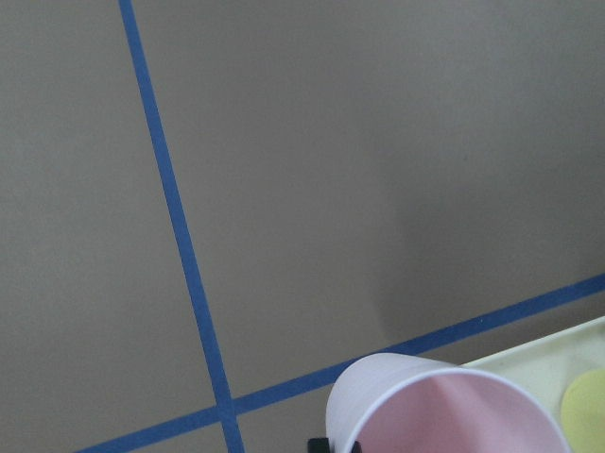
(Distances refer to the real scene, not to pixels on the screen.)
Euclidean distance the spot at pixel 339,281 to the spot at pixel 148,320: 12.9 centimetres
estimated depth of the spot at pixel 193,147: 32.3 centimetres
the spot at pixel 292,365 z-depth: 27.8 centimetres
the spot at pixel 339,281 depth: 29.1 centimetres
